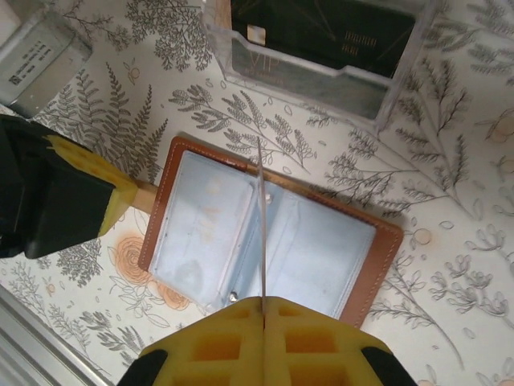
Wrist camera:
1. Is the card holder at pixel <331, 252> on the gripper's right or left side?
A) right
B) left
A
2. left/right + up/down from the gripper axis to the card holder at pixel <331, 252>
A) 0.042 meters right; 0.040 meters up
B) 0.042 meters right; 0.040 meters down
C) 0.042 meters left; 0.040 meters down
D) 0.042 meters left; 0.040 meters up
B
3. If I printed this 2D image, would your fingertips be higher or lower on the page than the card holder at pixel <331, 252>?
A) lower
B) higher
A
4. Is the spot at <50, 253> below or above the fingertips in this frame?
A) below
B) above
B
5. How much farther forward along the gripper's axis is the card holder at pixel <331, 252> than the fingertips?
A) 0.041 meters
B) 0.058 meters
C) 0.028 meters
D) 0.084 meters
D
